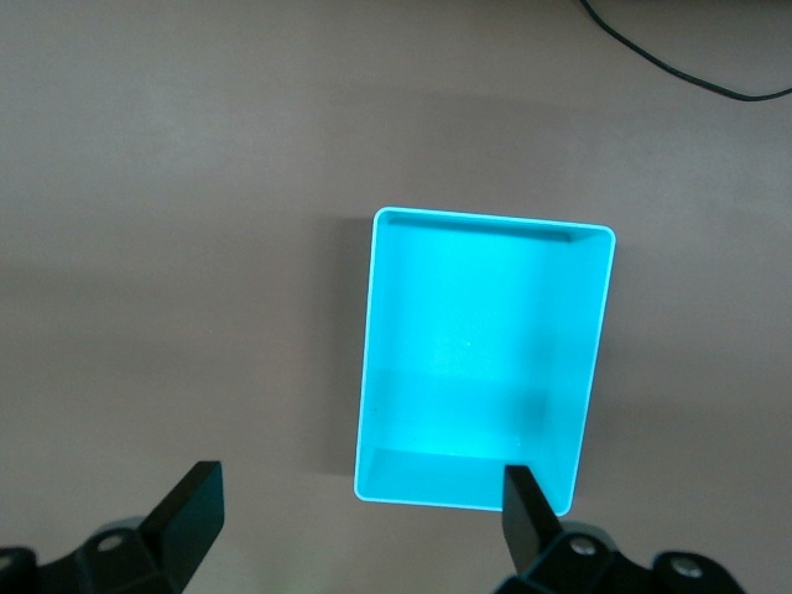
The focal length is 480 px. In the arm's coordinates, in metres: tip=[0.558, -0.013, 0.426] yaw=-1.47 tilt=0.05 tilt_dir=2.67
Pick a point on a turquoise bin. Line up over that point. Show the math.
Turquoise bin: at (488, 303)
Spot straight below the gripper: (395, 293)
Error right in the picture ~ 0.113 m
Error up in the picture ~ -0.013 m
Picture right, in the arm's axes = (cos(yaw), sin(yaw)) = (cos(-1.47), sin(-1.47)) = (0.101, -0.995)
Picture up, in the arm's axes = (-sin(yaw), cos(yaw)) = (0.995, 0.101)
Move = error right * picture right + error up * picture up = 0.113 * (0.101, -0.995) + (-0.013) * (0.995, 0.101) = (-0.002, -0.114) m
Goal = tip + move = (0.558, -0.013) + (-0.002, -0.114) = (0.556, -0.127) m
Distance to move = sqrt((-0.002)**2 + (-0.114)**2) = 0.114 m
Lined up before the move (within 0.02 m)? 0.114 >= 0.02, so no
